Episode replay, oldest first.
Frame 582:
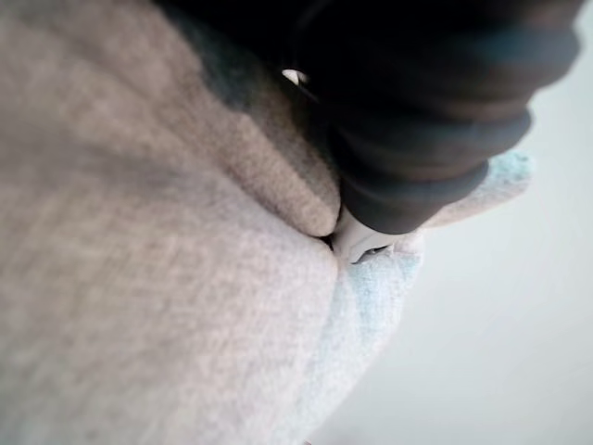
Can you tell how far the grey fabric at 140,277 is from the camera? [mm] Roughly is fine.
about 49 mm
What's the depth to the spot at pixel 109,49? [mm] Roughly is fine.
about 50 mm
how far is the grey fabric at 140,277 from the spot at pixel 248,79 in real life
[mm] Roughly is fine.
about 47 mm
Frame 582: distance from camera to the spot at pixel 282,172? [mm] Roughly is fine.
about 68 mm
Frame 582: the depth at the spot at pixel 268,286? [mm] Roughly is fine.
about 65 mm
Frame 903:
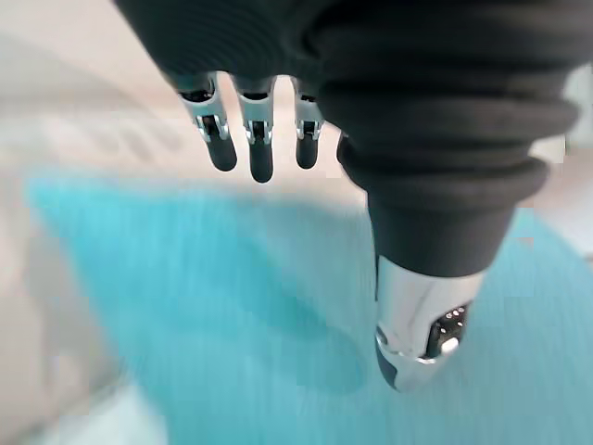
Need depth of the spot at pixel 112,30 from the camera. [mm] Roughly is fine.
about 176 mm
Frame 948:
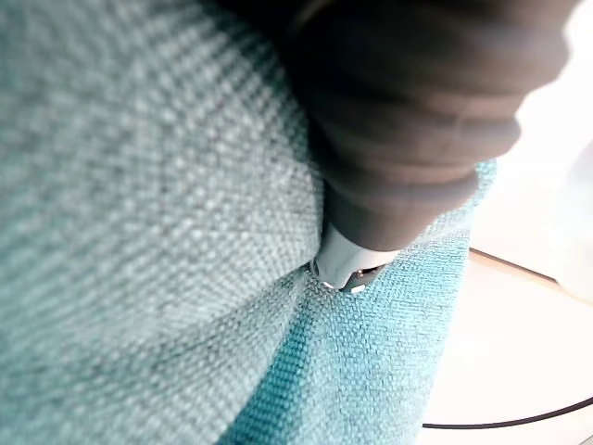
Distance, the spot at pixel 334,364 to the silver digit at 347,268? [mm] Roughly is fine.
about 31 mm
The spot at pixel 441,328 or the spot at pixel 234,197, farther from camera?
the spot at pixel 441,328
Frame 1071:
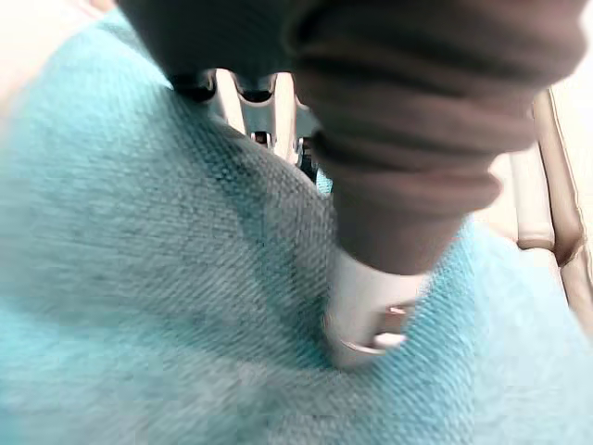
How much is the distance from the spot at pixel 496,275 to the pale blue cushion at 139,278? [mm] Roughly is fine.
about 127 mm
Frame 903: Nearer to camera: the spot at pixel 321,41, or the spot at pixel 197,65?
the spot at pixel 321,41
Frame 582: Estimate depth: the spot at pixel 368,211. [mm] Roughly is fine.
about 69 mm
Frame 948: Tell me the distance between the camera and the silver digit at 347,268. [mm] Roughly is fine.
about 83 mm
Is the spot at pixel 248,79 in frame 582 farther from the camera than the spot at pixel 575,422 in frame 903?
no
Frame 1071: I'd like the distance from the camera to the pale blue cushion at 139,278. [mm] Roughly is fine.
about 93 mm
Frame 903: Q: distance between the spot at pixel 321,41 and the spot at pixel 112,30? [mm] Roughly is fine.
about 199 mm
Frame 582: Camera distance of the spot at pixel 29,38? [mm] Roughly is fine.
about 43 mm
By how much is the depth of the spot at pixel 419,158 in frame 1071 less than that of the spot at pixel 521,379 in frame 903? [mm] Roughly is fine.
45 mm
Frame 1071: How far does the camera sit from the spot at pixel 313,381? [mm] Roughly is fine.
about 88 mm
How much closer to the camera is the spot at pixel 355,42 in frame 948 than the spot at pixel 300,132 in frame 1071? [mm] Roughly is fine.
82 mm
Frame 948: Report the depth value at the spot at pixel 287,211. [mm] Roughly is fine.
about 72 mm
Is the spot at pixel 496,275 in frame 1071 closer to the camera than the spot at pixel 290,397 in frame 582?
no
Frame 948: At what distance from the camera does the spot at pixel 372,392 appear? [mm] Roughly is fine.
about 95 mm
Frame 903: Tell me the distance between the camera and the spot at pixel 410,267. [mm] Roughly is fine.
about 66 mm
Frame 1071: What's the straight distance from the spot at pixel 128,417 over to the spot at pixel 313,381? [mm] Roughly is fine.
about 54 mm
